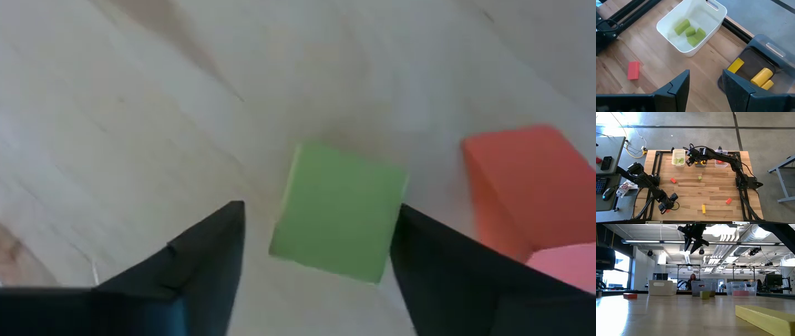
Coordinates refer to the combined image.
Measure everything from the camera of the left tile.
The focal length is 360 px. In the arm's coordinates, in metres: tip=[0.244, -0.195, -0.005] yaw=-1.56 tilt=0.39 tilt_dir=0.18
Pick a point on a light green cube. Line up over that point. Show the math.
Light green cube: at (338, 212)
Spot straight below the gripper: (321, 219)
Gap right in the image: about 0.004 m
Gap up in the image: about 0.004 m
Image right, in the arm's axes = (cos(yaw), sin(yaw)) = (cos(-1.56), sin(-1.56)) = (0.011, -1.000)
Image up, in the arm's axes = (-sin(yaw), cos(yaw)) = (1.000, 0.011)
Move = gap right * image right + gap up * image up = 0.004 * (0.011, -1.000) + 0.004 * (1.000, 0.011) = (0.004, -0.004) m
New position = tip + move = (0.244, -0.195) + (0.004, -0.004) = (0.248, -0.199) m
Distance to move = sqrt(0.004^2 + (-0.004)^2) = 0.006 m
Lined up already (within 0.02 m)? 0.006 < 0.02, so yes
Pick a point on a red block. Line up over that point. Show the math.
Red block: at (546, 194)
Spot straight below the gripper: (321, 219)
Gap right in the image: about 0.062 m
Gap up in the image: about 0.008 m
Image right, in the arm's axes = (cos(yaw), sin(yaw)) = (cos(-1.56), sin(-1.56)) = (0.011, -1.000)
Image up, in the arm's axes = (-sin(yaw), cos(yaw)) = (1.000, 0.011)
Move = gap right * image right + gap up * image up = 0.062 * (0.011, -1.000) + 0.008 * (1.000, 0.011) = (0.009, -0.062) m
New position = tip + move = (0.244, -0.195) + (0.009, -0.062) = (0.253, -0.257) m
Distance to move = sqrt(0.009^2 + (-0.062)^2) = 0.063 m
Lined up already (within 0.02 m)? 0.063 >= 0.02, so no
